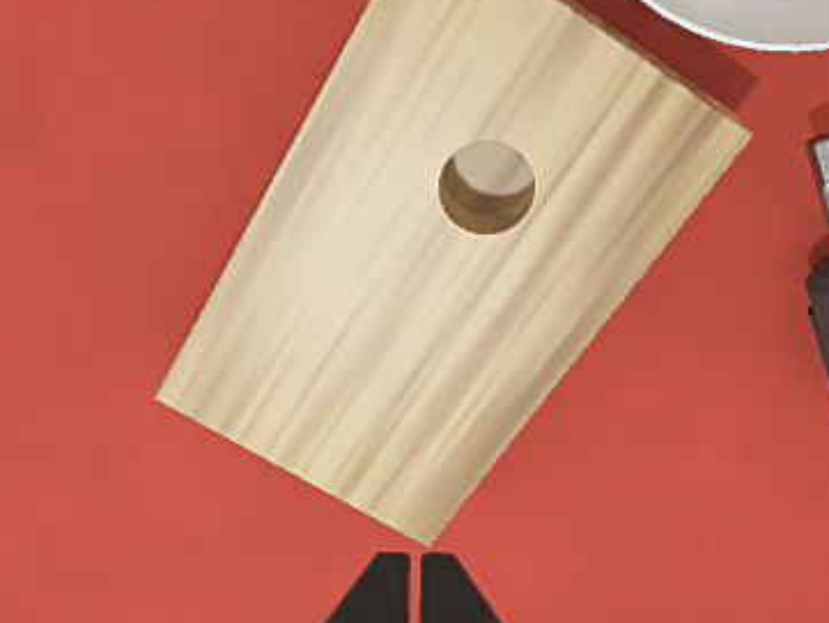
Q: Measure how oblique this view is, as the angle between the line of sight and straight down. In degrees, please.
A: 24°
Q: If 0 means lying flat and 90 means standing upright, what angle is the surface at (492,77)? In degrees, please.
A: 0°
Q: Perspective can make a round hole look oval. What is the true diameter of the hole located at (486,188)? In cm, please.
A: 2 centimetres
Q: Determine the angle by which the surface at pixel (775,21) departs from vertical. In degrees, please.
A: 28°
